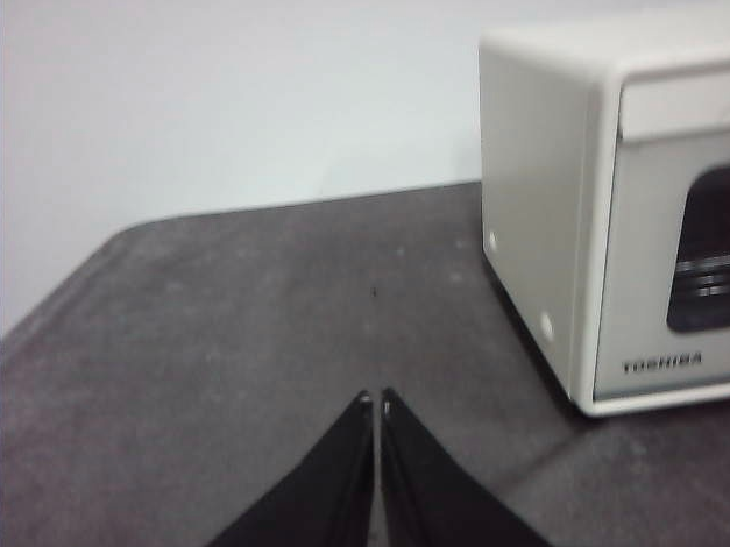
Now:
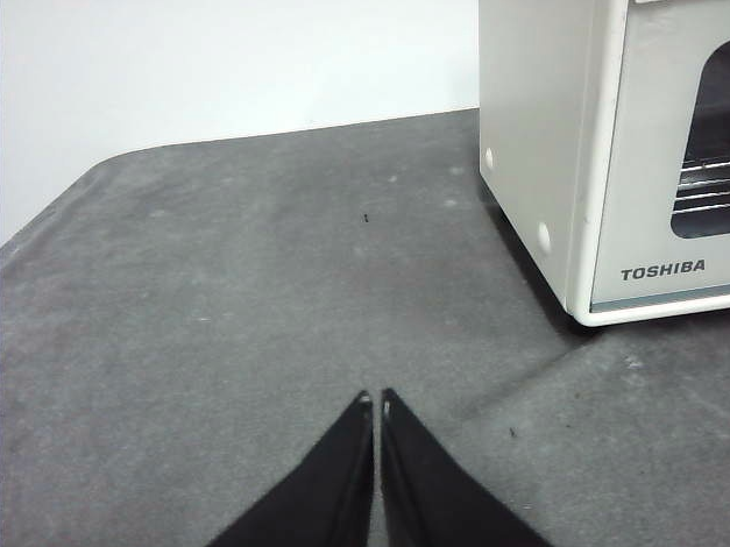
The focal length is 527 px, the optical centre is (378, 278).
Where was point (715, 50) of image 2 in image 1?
[699, 170]
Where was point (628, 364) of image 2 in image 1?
[632, 452]
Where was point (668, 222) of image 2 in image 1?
[665, 318]
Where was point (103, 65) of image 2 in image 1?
[125, 143]
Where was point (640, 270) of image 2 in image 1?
[641, 362]
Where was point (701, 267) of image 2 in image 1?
[698, 359]
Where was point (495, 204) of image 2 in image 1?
[499, 283]
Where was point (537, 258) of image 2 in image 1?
[540, 344]
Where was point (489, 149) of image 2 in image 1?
[492, 233]
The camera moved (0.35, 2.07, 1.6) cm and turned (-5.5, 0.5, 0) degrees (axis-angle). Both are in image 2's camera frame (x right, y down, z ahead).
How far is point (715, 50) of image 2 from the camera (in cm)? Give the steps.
In image 1: (699, 170)
Lens distortion: small
Corrected for the turn = (699, 170) rotated by (5.5, -0.5, 0) degrees = (701, 117)
Shift in y = 117 - 50 = 67 px
Pixels from centre = 117 - 278 = -161 px
Depth = (focal length · move down - pixels from centre · move ahead) / shift = (527 · 2.07 - (-161) · 1.6) / 67 = (1090.89 - (-257.6)) / 67 = 1348.49 / 67 = 20.1 cm
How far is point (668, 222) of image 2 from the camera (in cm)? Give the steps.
In image 1: (665, 318)
Lens distortion: small
Corrected for the turn = (665, 318) rotated by (5.5, -0.5, 0) degrees = (658, 267)
Shift in y = 267 - 222 = 45 px
Pixels from centre = 267 - 278 = -11 px
Depth = (focal length · move down - pixels from centre · move ahead) / shift = (527 · 2.07 - (-11) · 1.6) / 45 = (1090.89 - (-17.6)) / 45 = 1108.49 / 45 = 24.6 cm
